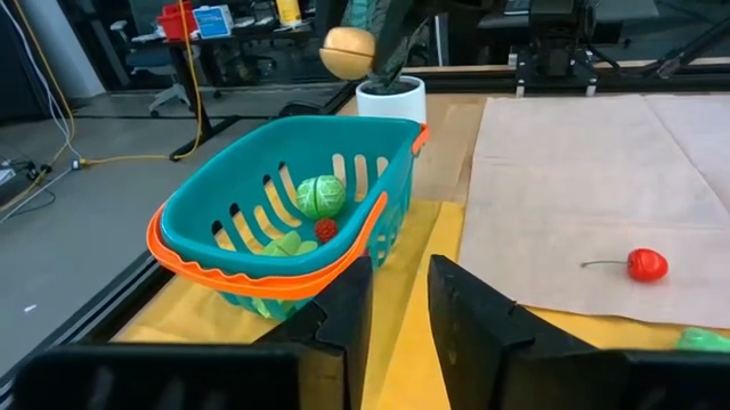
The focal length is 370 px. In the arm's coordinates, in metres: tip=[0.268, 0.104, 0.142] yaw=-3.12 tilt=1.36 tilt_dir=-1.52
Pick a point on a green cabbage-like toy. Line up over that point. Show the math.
Green cabbage-like toy: at (322, 195)
Going straight down, the gripper lands: below the picture
Gap right in the picture ≈ -0.071 m
Gap up in the picture ≈ 0.241 m
Picture right, in the arm's axes = (cos(yaw), sin(yaw)) = (cos(-3.12), sin(-3.12)) = (-1.000, -0.022)
Picture up, in the arm's axes = (-sin(yaw), cos(yaw)) = (0.022, -1.000)
Move = gap right × picture right + gap up × picture up = -0.071 × (-1.000, -0.022) + 0.241 × (0.022, -1.000) = (0.076, -0.239) m
Target = tip + move = (0.268, 0.104) + (0.076, -0.239) = (0.344, -0.135) m
Distance to move = √(0.076² + (-0.239)²) = 0.251 m
Already lined up (within 0.02 m)? 0.251 ≥ 0.02, so no
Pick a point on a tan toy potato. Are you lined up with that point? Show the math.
Tan toy potato: at (347, 51)
Going straight down, the gripper lands: below the picture
Gap right in the picture ≈ -0.024 m
Gap up in the picture ≈ 0.223 m
Picture right, in the arm's axes = (cos(yaw), sin(yaw)) = (cos(-3.12), sin(-3.12)) = (-1.000, -0.022)
Picture up, in the arm's axes = (-sin(yaw), cos(yaw)) = (0.022, -1.000)
Move = gap right × picture right + gap up × picture up = -0.024 × (-1.000, -0.022) + 0.223 × (0.022, -1.000) = (0.029, -0.222) m
Target = tip + move = (0.268, 0.104) + (0.029, -0.222) = (0.297, -0.118) m
Distance to move = √(0.029² + (-0.222)²) = 0.224 m
Lined up (within 0.02 m)? 0.224 ≥ 0.02, so no
